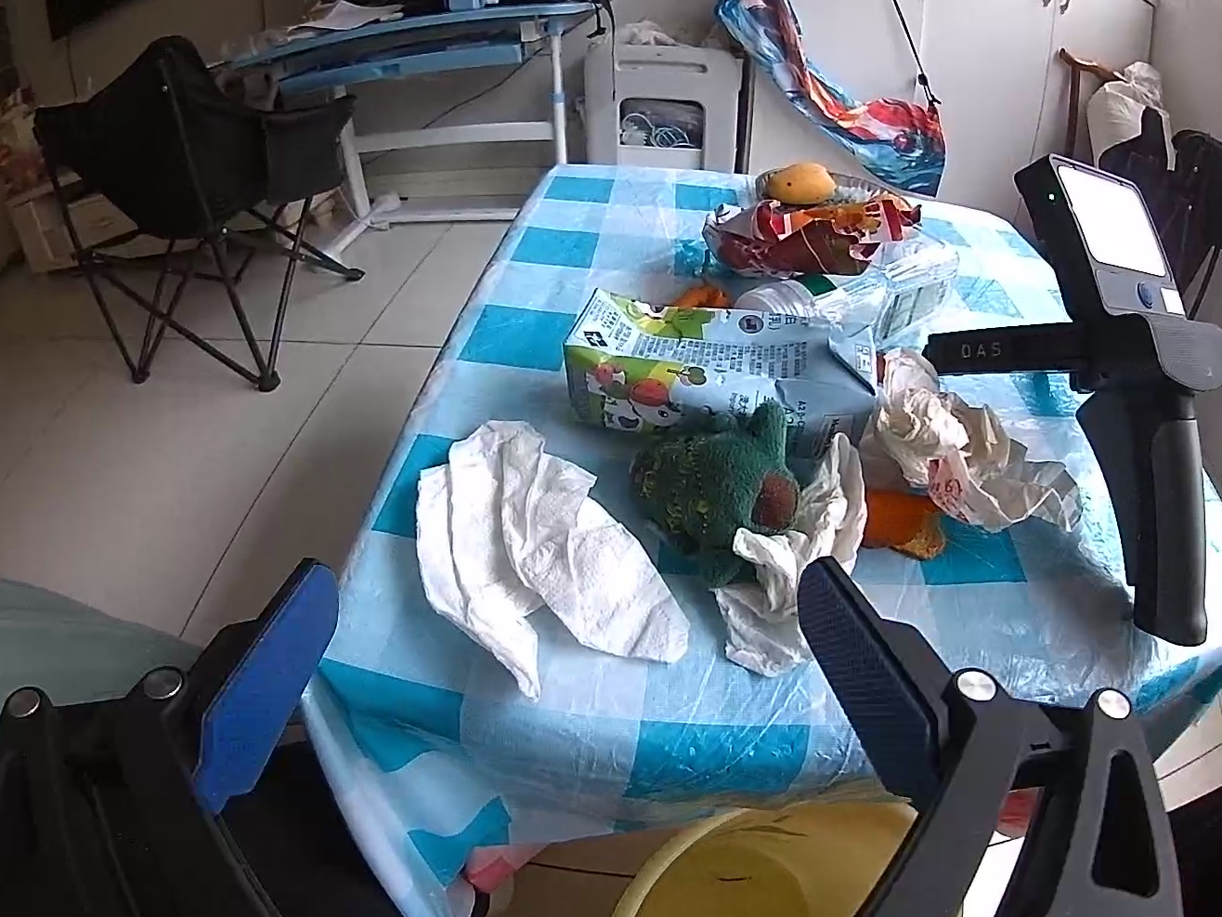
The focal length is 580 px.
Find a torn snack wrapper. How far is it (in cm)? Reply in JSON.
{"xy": [947, 447], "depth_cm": 15.6}
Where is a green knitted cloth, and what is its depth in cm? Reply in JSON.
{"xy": [725, 480], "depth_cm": 17.7}
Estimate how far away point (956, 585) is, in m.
0.174
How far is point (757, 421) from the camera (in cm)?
18.5
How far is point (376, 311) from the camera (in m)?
1.134
